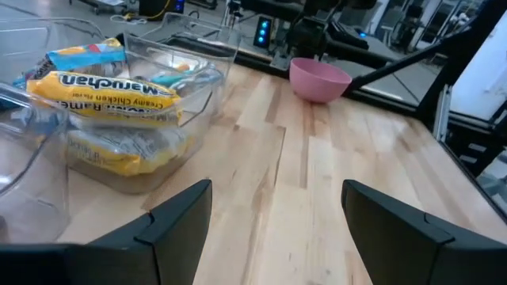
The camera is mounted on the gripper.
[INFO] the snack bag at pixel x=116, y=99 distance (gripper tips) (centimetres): 20
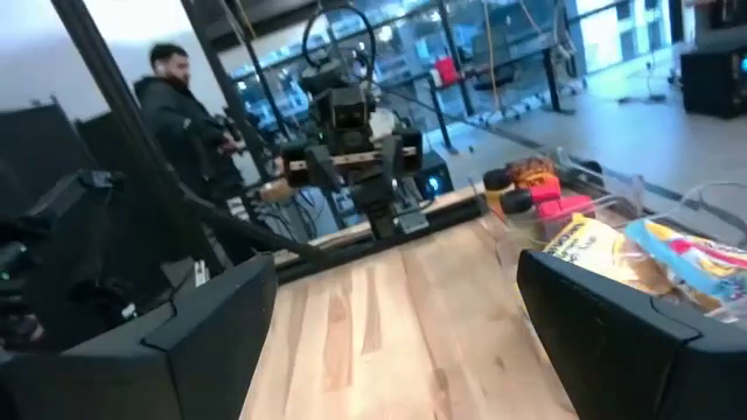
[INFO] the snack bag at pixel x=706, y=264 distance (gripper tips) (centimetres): 32
